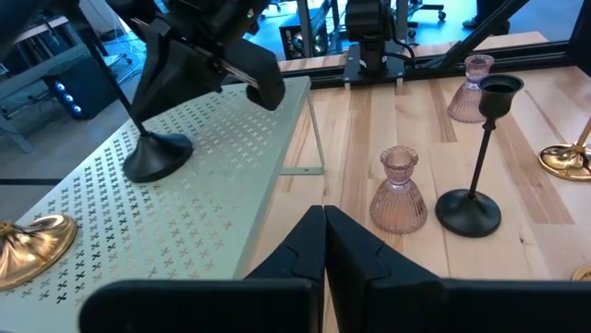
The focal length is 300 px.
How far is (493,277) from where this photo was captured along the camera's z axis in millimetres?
302

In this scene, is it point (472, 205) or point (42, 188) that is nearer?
point (472, 205)

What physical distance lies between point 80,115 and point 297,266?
13.419ft

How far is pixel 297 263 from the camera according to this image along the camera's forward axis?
0.211 ft

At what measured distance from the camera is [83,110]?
3.27 m

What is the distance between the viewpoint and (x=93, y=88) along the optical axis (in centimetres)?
335.2

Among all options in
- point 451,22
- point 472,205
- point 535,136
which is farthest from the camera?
point 451,22

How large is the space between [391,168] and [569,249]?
19.9cm

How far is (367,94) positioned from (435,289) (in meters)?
0.64

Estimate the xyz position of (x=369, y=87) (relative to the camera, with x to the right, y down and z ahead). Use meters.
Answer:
(0.159, -0.180, 0.656)

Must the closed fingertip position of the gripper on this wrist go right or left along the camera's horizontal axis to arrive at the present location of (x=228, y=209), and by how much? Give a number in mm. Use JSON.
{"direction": "left", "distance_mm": 65}

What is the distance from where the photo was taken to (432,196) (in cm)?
39.5

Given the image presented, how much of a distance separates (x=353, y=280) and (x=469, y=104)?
1.683 feet

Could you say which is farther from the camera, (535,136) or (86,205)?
(535,136)

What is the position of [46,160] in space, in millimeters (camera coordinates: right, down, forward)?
(-2342, -84, 2759)

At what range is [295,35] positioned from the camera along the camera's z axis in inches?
95.18

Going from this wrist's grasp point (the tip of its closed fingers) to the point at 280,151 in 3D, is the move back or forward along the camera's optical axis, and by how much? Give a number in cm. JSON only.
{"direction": "forward", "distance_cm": 16.8}

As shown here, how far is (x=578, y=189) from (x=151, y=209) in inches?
18.72

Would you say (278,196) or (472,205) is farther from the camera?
(278,196)

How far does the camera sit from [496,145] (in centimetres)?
44.1

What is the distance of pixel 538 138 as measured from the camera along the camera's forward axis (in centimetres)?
43.4

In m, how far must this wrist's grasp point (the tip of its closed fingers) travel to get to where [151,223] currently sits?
0.19

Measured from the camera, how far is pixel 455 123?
50.1cm

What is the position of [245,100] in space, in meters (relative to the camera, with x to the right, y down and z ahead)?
(-0.065, -0.086, 0.374)

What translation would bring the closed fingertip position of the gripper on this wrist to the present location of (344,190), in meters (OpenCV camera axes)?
(0.059, 0.011, 0.329)

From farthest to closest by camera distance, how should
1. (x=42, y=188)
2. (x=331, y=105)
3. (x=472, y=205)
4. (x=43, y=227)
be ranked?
(x=42, y=188) > (x=331, y=105) > (x=472, y=205) > (x=43, y=227)

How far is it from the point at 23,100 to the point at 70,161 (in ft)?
4.84
